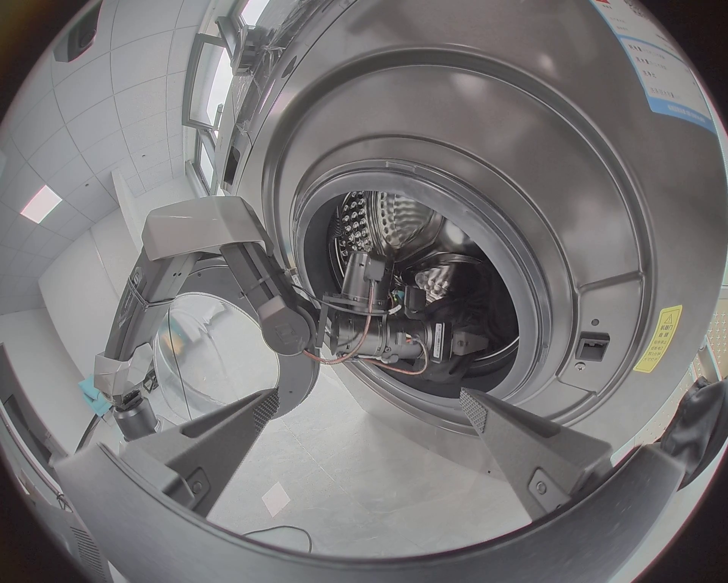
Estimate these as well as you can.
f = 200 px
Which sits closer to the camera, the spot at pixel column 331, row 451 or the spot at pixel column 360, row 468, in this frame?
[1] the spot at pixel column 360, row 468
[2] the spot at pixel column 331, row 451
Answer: 1
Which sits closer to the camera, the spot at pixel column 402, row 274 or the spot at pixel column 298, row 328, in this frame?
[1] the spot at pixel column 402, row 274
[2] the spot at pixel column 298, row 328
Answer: 2
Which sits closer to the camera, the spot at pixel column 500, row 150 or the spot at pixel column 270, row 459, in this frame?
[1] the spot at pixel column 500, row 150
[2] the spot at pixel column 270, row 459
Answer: 1
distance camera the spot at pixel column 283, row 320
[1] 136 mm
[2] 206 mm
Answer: 2
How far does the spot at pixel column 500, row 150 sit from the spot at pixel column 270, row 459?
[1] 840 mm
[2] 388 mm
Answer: 1
